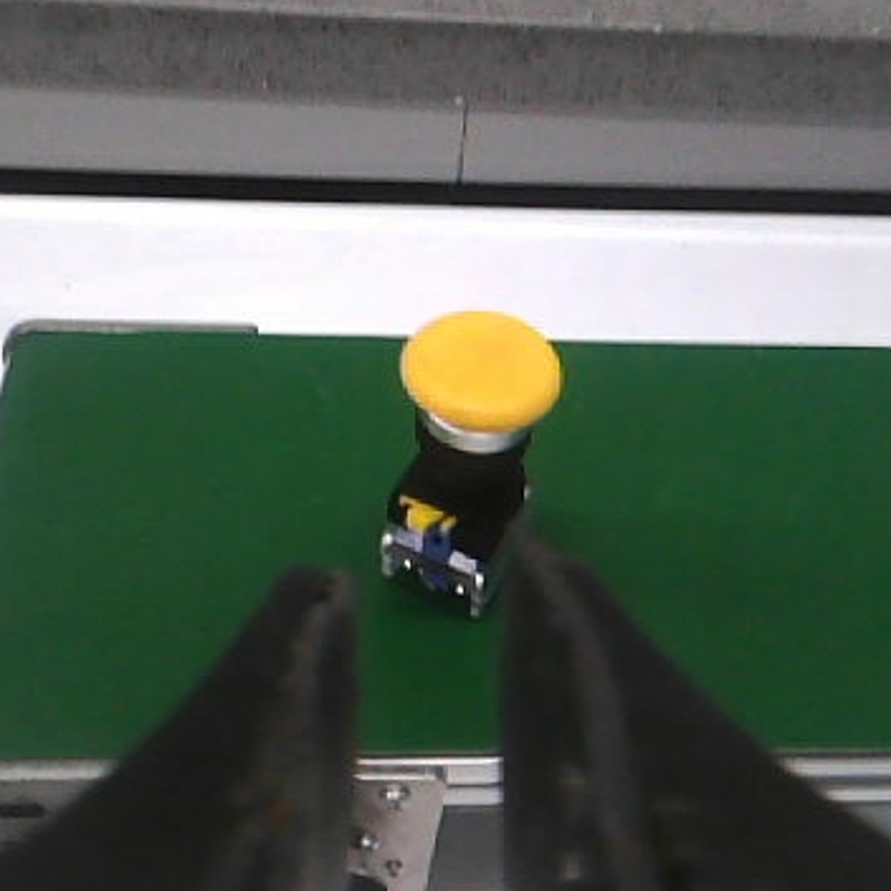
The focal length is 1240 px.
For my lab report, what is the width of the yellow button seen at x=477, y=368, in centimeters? Maybe 3.9 centimeters.
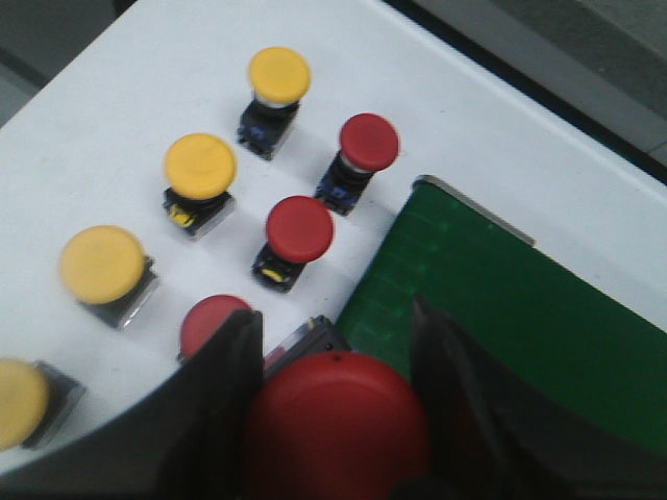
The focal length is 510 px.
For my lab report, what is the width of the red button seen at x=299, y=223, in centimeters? Maybe 3.6 centimeters.
